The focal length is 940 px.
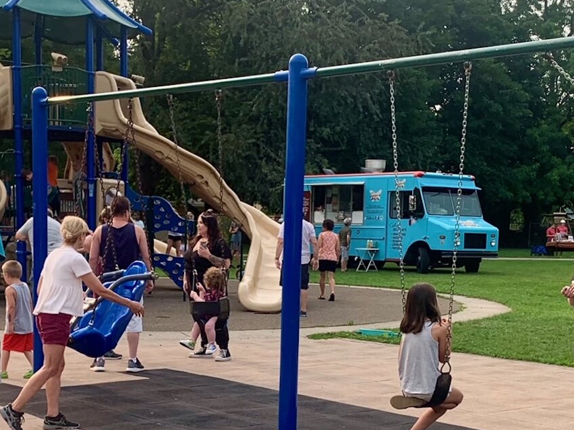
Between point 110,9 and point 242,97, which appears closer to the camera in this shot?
point 110,9

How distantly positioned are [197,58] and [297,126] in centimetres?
3294

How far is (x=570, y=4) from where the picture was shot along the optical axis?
167ft

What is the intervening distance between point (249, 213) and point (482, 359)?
908cm

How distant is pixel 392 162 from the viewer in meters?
36.2

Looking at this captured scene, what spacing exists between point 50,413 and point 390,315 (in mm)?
10456

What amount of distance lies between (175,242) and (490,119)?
29596 mm

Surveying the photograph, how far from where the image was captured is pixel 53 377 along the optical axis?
24.5ft

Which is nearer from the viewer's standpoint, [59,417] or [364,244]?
[59,417]

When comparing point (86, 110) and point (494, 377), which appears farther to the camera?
point (86, 110)

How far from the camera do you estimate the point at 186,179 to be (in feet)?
69.8

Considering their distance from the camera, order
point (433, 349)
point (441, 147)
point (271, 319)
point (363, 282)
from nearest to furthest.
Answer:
point (433, 349) → point (271, 319) → point (363, 282) → point (441, 147)

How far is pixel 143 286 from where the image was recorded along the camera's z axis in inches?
390

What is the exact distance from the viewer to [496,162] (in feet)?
153

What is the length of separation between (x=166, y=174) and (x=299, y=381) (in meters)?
28.2

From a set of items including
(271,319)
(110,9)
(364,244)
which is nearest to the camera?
(271,319)

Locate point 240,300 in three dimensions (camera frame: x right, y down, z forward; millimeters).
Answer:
(-860, 1592, 17448)

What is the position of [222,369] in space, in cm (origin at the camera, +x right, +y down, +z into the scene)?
(-74, 178, 1085)

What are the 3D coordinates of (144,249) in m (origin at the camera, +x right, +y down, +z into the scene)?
(-1.56, 0.38, 10.38)

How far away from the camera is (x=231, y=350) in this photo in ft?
40.8

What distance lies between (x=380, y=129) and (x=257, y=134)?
585 centimetres

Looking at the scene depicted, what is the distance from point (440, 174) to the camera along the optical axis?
2836 cm

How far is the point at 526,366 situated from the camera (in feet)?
37.8
